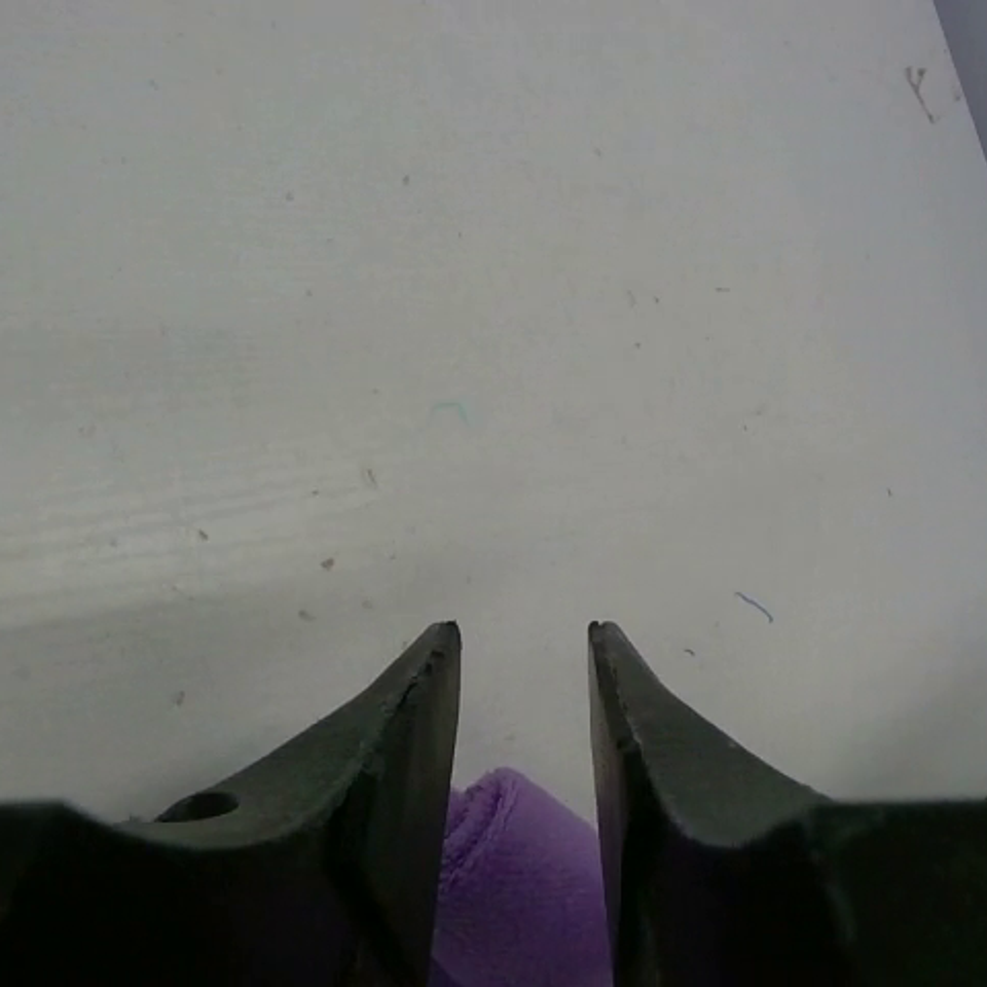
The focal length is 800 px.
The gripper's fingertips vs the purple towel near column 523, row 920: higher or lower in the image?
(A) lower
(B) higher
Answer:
B
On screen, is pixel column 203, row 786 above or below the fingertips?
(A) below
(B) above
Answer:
A
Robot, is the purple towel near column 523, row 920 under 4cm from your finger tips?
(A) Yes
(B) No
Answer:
B
